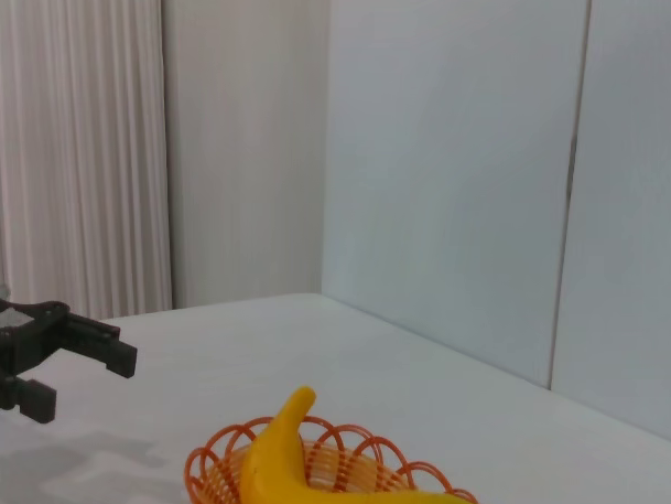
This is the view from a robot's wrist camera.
Depth-wise, of the spot at pixel (401, 398) and the spot at pixel (317, 49), the nearer is the spot at pixel (401, 398).
Depth-wise, of the spot at pixel (519, 371) and the spot at pixel (640, 175), the nearer is the spot at pixel (640, 175).
Depth-wise, of the spot at pixel (62, 459) and the spot at pixel (252, 87), the nearer is the spot at pixel (62, 459).
Seen from the camera, the spot at pixel (544, 192) lies at a depth of 58.5 cm.
From the spot at pixel (544, 192) to the spot at pixel (317, 49) it is 50.2 cm.
Measured point to point, the spot at pixel (519, 371) and the spot at pixel (640, 175) are 21.7 cm apart.
